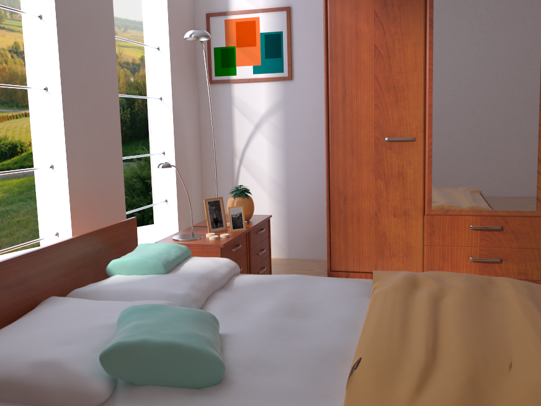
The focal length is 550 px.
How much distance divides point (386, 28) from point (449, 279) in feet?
5.59

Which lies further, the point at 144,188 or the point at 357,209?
the point at 144,188

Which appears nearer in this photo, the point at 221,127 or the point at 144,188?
the point at 221,127

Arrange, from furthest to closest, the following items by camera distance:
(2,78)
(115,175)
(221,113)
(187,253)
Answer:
(2,78), (221,113), (115,175), (187,253)

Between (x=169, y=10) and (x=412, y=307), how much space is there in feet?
8.77

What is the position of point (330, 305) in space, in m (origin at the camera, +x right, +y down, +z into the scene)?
(0.23, 0.39, 2.13)

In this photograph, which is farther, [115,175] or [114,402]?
[115,175]

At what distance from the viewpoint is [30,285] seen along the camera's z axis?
6.85 ft

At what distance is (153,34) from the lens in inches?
147

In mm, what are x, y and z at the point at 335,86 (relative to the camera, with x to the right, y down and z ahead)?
(414, -735, 3460)

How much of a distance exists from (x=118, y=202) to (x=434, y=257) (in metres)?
1.95

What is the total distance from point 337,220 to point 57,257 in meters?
1.87

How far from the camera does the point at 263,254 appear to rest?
3.49 meters

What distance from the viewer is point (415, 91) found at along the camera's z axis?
333 centimetres

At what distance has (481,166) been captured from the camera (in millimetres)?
3288

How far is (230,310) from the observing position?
2.11 m

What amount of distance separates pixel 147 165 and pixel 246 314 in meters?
4.12

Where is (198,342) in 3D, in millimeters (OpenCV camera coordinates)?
(-198, 388, 1535)

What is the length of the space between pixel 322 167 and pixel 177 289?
2122 millimetres

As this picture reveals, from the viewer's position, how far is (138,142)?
19.1ft

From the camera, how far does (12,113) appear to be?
4.77m

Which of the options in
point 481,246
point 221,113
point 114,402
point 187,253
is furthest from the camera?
point 221,113

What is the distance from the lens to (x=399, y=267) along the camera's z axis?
138 inches
